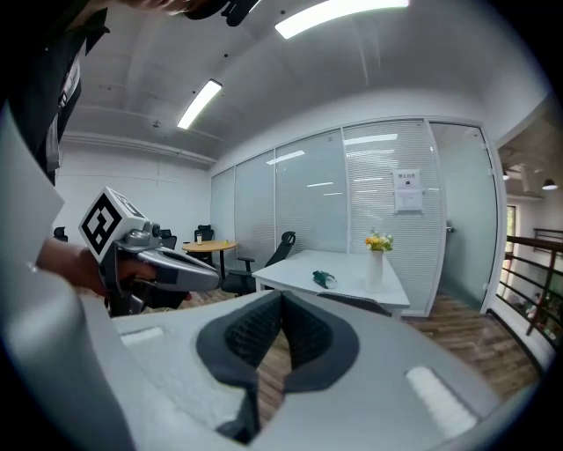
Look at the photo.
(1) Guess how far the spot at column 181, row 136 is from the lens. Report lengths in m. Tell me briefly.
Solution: Estimated at 2.50 metres.
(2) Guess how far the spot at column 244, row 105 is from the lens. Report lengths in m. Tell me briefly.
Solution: Estimated at 2.25 metres.
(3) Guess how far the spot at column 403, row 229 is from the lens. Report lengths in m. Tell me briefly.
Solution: Estimated at 1.15 metres.
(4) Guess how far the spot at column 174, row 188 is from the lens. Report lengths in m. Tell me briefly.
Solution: Estimated at 2.62 metres.
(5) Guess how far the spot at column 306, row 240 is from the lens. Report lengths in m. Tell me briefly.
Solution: Estimated at 1.82 metres.
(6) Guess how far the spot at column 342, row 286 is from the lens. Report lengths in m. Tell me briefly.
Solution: Estimated at 0.72 metres.
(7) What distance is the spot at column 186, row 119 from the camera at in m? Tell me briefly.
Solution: Roughly 1.52 metres.
